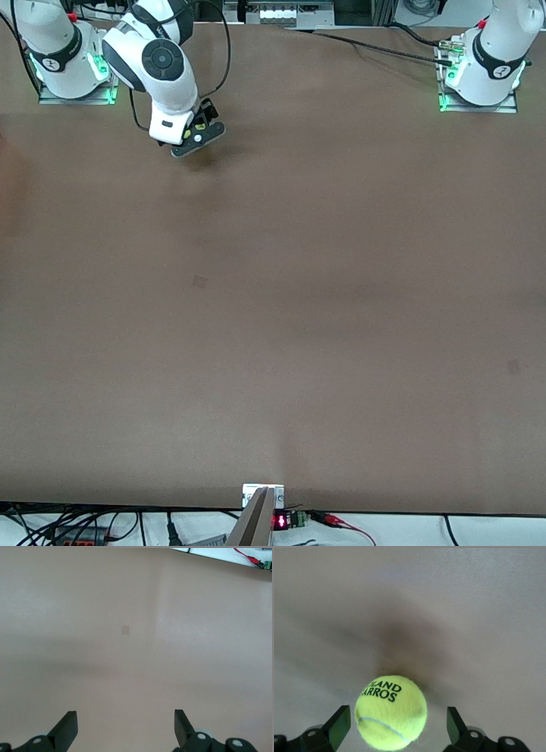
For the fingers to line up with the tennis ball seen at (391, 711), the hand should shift 0.5 cm to the left.
